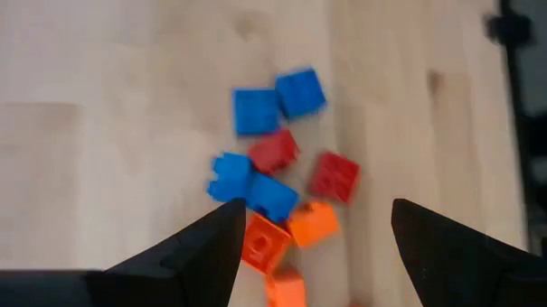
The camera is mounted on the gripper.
Input: Please state the horizontal and vertical adjustment that aligns the gripper's axis with the blue block at (x=298, y=86).
1: left 0.5 centimeters, down 3.5 centimeters 2: left 0.5 centimeters, up 3.5 centimeters
Output: 2
Input: In the approach direction, what's the distance between the fingertips and the orange block at (x=312, y=224)?
1: 30.3 centimeters 2: 13.8 centimeters 3: 20.4 centimeters 4: 9.3 centimeters
Output: 4
Input: Looking at the wrist camera feed, what's the up/down separation between the orange block at (x=312, y=224) and the gripper's pointing line?
1: down 6.0 centimeters 2: up 6.0 centimeters
Output: 1
Input: Whether the blue brick at (x=272, y=199) is to the gripper's right.
1: Yes 2: No
Output: 2
